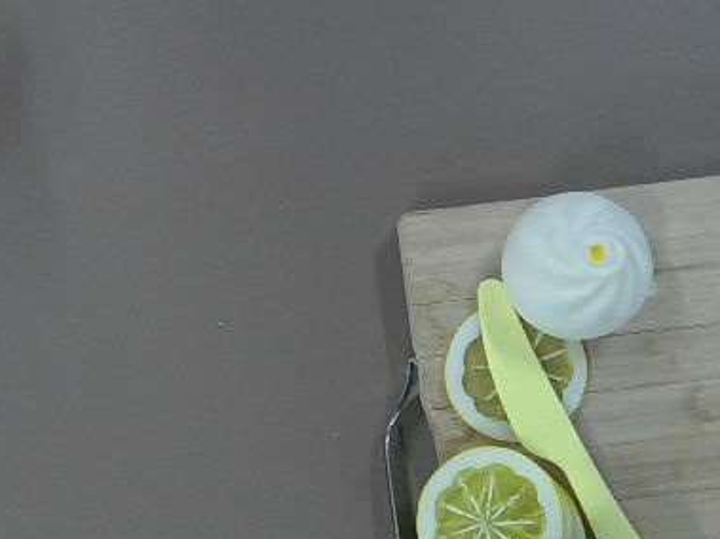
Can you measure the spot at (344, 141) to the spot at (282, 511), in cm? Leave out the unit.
16.6

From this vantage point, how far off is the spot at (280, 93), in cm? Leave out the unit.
40.5

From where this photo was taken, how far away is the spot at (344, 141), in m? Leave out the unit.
0.402

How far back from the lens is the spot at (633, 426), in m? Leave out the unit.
0.369

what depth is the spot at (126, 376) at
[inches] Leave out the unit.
14.9

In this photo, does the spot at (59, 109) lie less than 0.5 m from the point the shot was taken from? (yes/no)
Yes.

